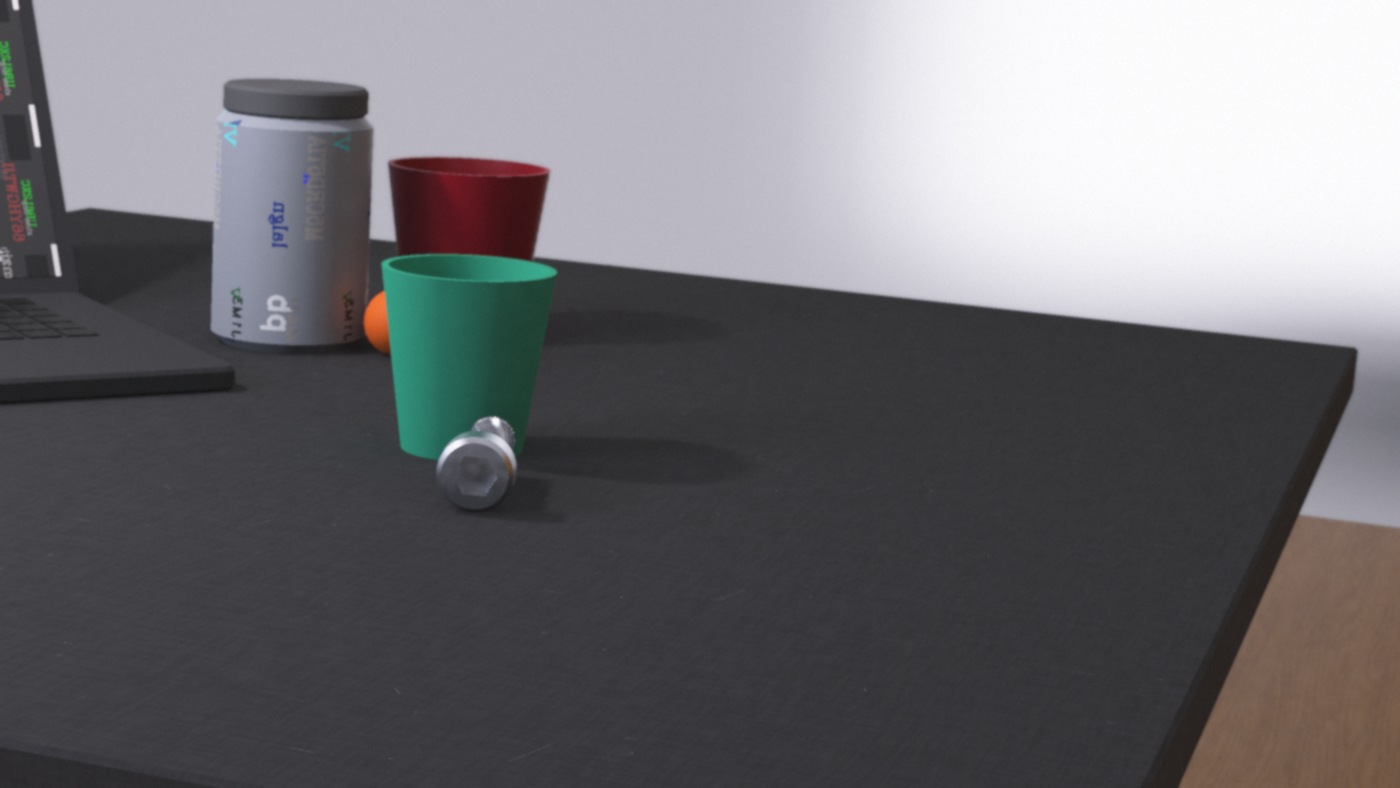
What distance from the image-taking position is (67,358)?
3.941 ft

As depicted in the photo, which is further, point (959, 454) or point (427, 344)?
point (959, 454)

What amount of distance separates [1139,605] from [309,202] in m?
0.543

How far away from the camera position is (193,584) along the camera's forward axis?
0.879 meters

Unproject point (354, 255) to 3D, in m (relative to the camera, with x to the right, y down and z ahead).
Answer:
(-0.181, -0.073, 1.317)

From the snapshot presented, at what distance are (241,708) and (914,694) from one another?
0.213 meters

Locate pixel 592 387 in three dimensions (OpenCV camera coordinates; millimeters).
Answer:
(-54, -3, 1274)

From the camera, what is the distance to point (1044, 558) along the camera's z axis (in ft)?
3.246

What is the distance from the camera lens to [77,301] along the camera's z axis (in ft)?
4.455

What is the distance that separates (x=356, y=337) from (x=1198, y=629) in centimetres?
57.0

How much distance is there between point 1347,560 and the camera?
4.939m

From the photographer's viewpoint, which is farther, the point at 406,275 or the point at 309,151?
the point at 309,151

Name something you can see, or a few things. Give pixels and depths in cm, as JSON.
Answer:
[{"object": "cup", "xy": [464, 343], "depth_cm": 107.3}]

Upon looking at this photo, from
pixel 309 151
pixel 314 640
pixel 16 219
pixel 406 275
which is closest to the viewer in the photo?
pixel 314 640

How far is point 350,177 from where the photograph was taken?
51.33 inches

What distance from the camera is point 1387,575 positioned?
4842mm

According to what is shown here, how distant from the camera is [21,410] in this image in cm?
113.8

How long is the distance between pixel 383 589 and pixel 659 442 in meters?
0.287
